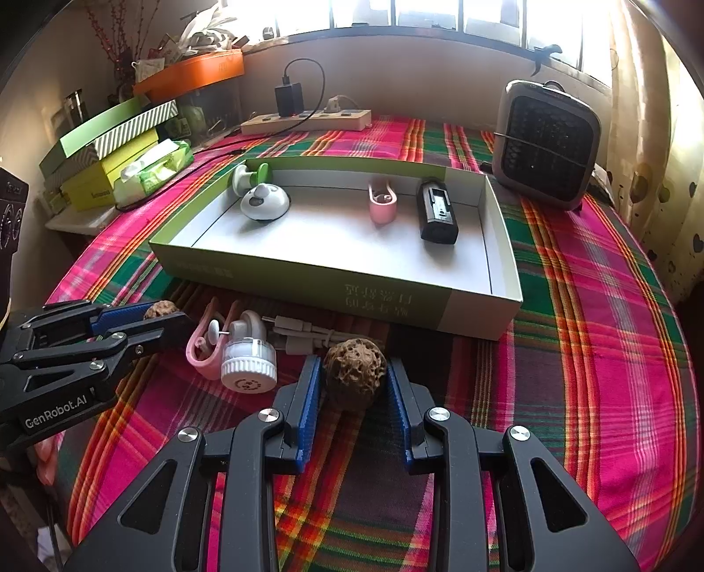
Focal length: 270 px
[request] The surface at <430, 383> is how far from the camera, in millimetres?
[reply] I'd say 126 mm.
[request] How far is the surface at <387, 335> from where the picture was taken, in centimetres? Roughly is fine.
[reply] About 14 cm from the camera.
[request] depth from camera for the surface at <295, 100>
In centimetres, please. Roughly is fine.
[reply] The camera is 40 cm from the surface at <295, 100>.
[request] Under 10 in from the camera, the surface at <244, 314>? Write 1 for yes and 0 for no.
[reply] 1
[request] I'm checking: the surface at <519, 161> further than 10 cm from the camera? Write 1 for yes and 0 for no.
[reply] 1
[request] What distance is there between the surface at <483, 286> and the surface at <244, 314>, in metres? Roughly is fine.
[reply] Roughly 0.14 m in a straight line.
